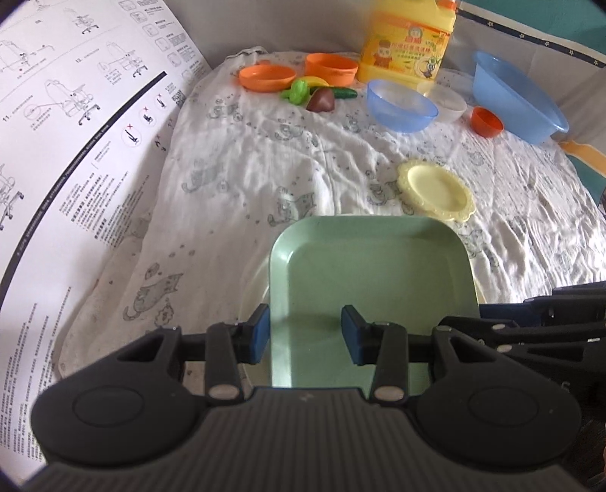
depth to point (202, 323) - 8 in.
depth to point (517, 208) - 12 in.
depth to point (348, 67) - 17 in.
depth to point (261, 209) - 10 in.
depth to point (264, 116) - 14 in.
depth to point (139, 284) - 8 in.
